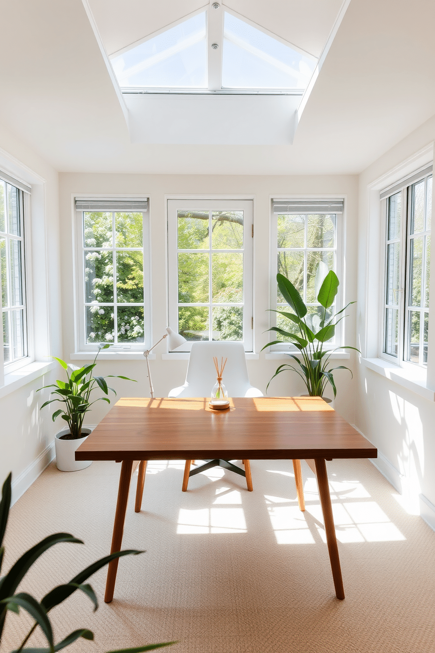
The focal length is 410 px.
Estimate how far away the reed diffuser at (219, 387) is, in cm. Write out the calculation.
Endpoints: (221, 357), (221, 409)
Physical span ≈ 30.8 cm
Span in the image = 409 - 357 = 52 px
Depth = focal length · physical span / span in the image = 410 · 30.8 / 52 = 242.8 cm
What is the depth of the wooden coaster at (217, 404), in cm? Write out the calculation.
Endpoints: (208, 404), (229, 405)
Physical span ≈ 11.9 cm
Span in the image = √((229 - 208)² + (405 - 404)²) = 21 px
Depth = focal length · physical span / span in the image = 410 · 11.9 / 21 = 232.3 cm
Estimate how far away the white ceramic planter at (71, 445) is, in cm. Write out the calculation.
Endpoints: (67, 426), (67, 471)
Physical span ≈ 34.7 cm
Span in the image = 471 - 426 = 45 px
Depth = focal length · physical span / span in the image = 410 · 34.7 / 45 = 316.2 cm
